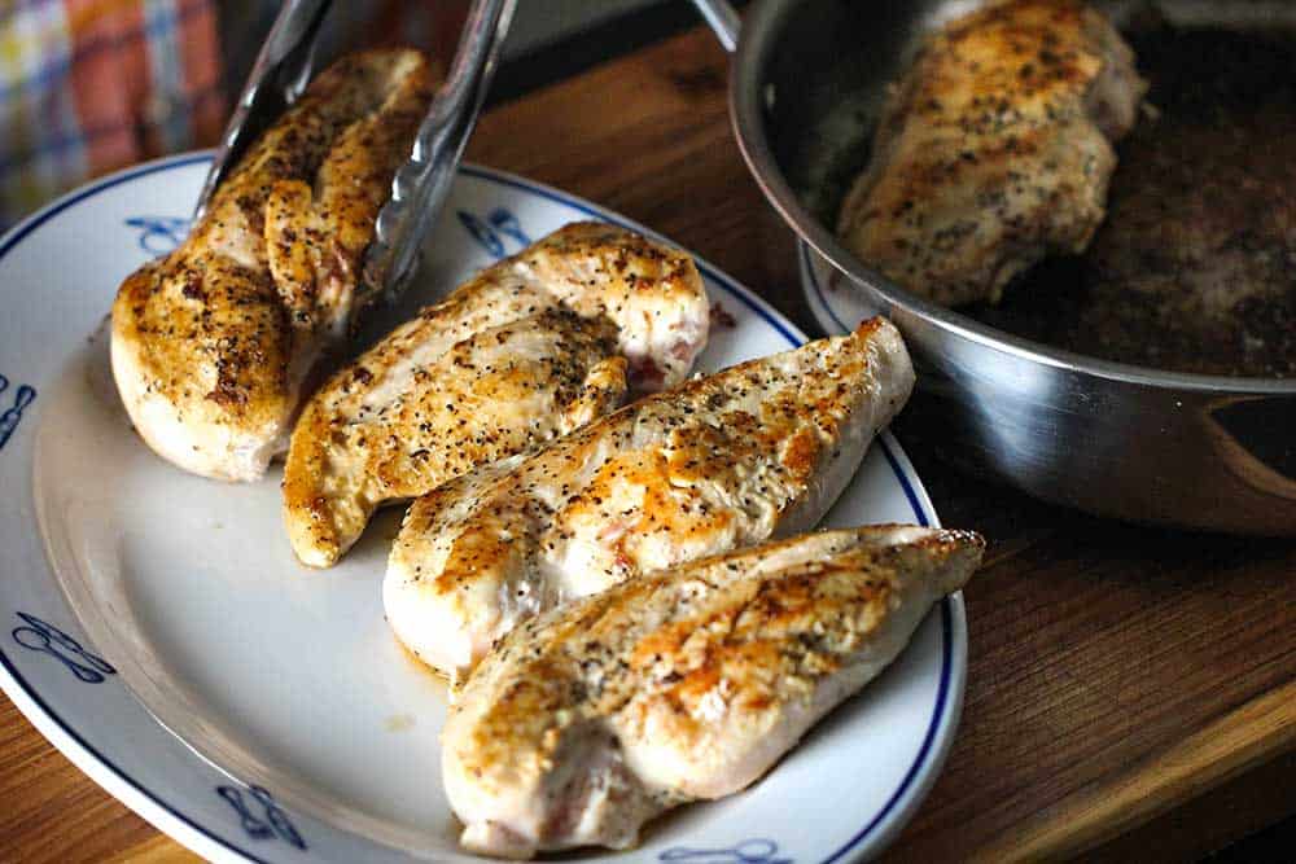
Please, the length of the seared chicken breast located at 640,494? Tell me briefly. About 155 mm, I think.
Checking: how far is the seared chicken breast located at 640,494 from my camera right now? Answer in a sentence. I'd estimate 621 mm.
